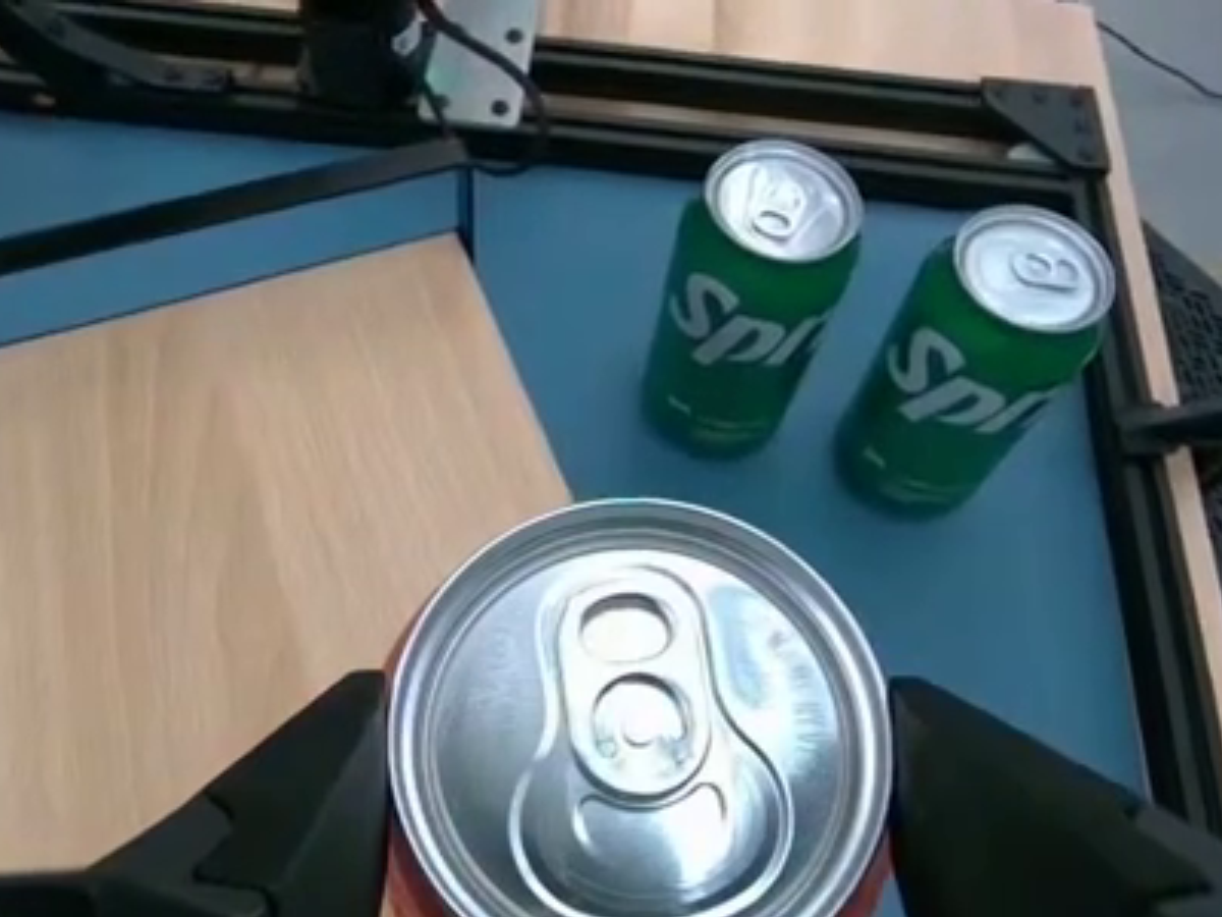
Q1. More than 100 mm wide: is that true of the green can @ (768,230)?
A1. No

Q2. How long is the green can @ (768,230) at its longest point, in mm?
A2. 123 mm

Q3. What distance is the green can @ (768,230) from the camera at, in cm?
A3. 32.6 cm

